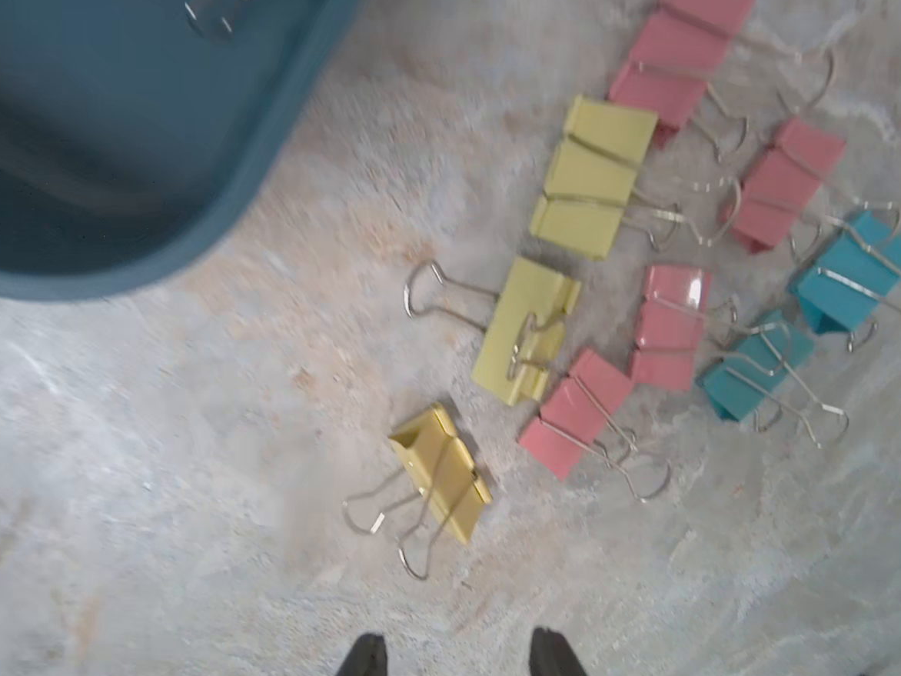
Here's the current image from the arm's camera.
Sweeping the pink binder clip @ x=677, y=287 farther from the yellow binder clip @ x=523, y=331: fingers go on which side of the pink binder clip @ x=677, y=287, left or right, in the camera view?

Left

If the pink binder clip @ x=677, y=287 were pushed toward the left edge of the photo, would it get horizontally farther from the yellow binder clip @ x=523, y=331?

No

